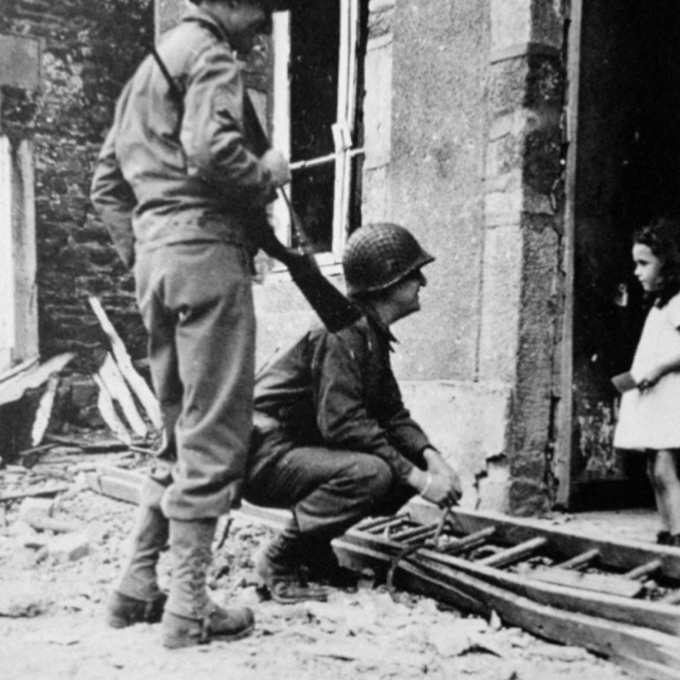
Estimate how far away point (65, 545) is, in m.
4.492
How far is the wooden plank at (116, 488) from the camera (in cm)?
584.4
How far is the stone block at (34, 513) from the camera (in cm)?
550.8
